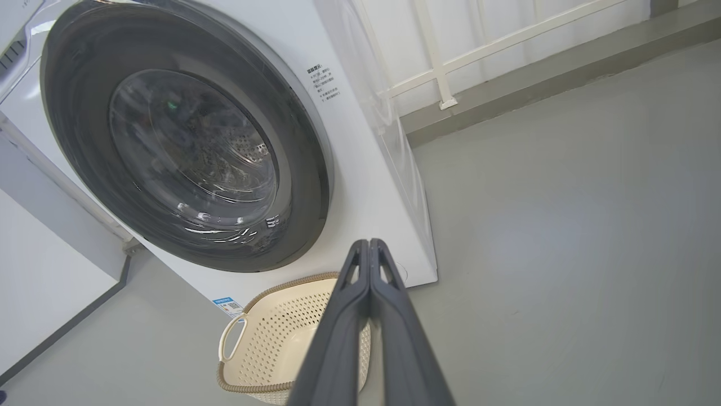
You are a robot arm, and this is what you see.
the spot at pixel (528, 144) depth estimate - 32 inches
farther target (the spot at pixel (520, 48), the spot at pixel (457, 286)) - the spot at pixel (520, 48)
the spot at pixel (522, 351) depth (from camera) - 15 inches
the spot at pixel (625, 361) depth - 13 inches
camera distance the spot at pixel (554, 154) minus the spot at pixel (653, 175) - 8 inches
